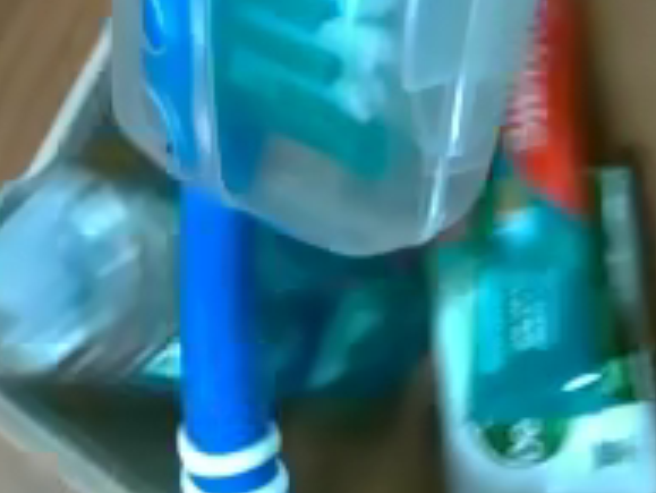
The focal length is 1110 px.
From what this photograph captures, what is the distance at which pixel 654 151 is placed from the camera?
321mm

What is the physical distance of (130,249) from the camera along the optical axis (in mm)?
183

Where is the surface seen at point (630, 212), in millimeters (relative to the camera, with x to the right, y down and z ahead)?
(79, -9, 294)

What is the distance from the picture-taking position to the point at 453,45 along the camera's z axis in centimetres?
7.3

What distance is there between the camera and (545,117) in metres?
0.290

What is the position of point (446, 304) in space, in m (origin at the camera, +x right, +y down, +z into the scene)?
(0.031, 0.015, 0.297)

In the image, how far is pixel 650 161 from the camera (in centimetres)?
32.1

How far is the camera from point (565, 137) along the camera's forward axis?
290 millimetres

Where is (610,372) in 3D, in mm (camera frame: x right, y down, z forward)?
(70, 31, 280)

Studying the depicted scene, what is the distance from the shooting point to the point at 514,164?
286 mm

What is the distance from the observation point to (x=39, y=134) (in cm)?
37.5

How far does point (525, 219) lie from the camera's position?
283mm
